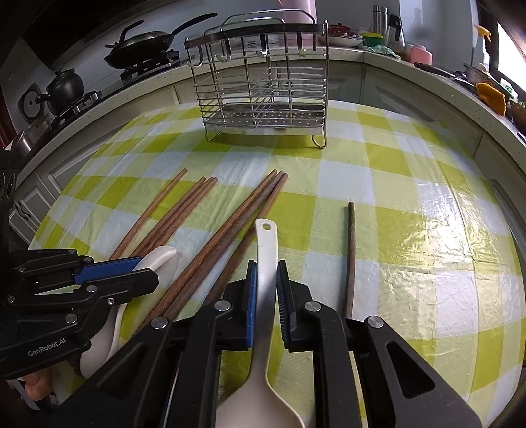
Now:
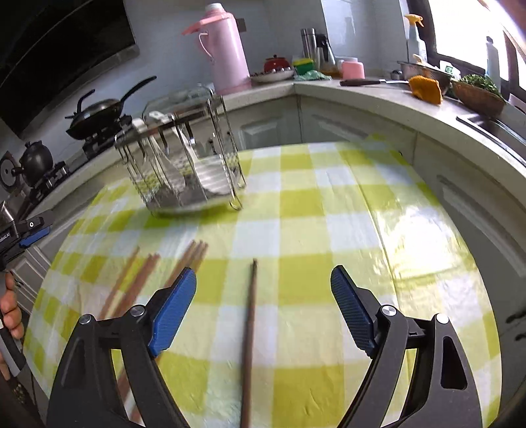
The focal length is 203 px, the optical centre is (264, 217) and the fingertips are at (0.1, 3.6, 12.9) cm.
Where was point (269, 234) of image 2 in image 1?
[361, 180]
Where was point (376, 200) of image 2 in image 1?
[452, 180]
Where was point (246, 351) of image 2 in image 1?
[345, 312]
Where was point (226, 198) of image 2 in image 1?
[313, 130]
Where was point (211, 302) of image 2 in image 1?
[294, 243]
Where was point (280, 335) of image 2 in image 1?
[381, 297]
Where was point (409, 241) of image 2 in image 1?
[481, 226]
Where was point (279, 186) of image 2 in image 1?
[362, 138]
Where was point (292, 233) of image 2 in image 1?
[384, 185]
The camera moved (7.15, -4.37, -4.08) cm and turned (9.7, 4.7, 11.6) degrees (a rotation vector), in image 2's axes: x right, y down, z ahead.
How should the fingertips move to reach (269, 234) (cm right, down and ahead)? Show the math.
Match in image 1: (361, 180)
Lens distortion: too large to triangulate
Estimated depth ≈ 24.5 cm
Right of the camera = (x − centre x) × depth ÷ focal length = (269 − 264) × 24.5 ÷ 203 = 0.6 cm
Down from the camera = (y − centre y) × depth ÷ focal length = (234 − 217) × 24.5 ÷ 203 = 2.1 cm
From the fingertips = (right, down, depth) − fingertips = (0.6, 2.1, 24.5) − (0.1, 3.6, 12.9) = (0.5, -1.5, 11.6) cm
Between the fingers? no
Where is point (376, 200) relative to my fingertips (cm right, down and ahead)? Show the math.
Match in image 1: (452, 180)
Lens distortion: too large to triangulate
Estimated depth ≈ 25.2 cm
Right of the camera ≈ 15.7 cm
Down from the camera ≈ -2.3 cm
From the fingertips = (right, down, depth) − fingertips = (15.7, -2.3, 25.2) − (0.1, 3.6, 12.9) = (15.6, -5.9, 12.3) cm
Between the fingers? no
